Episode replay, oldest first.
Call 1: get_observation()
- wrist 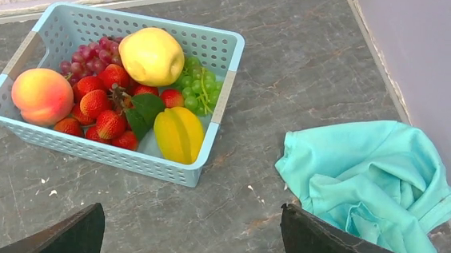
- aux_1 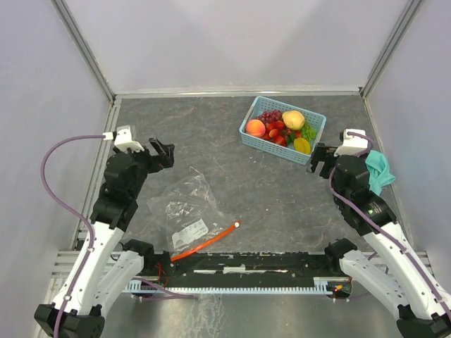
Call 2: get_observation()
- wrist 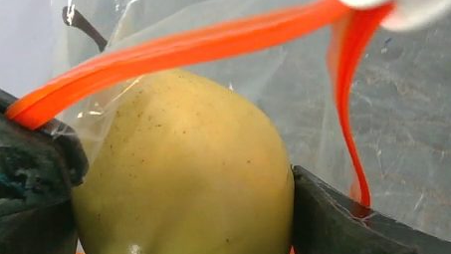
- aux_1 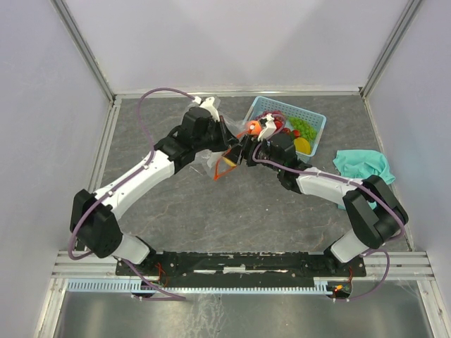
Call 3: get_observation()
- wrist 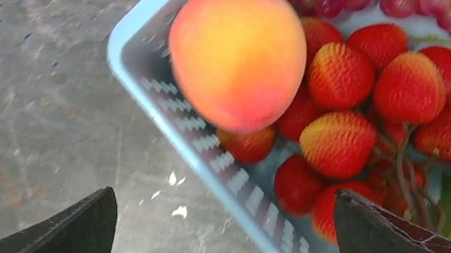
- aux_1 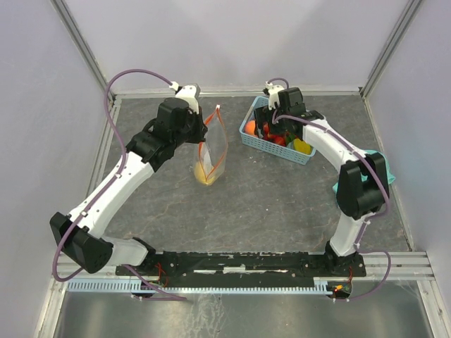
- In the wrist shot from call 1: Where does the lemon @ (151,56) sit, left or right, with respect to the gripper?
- Left.
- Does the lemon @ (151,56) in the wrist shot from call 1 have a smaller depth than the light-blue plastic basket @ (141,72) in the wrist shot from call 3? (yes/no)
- No.
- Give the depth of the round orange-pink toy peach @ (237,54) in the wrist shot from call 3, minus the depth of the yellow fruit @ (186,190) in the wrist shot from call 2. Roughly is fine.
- 87mm.
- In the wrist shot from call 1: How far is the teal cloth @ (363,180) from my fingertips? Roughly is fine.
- About 278mm.
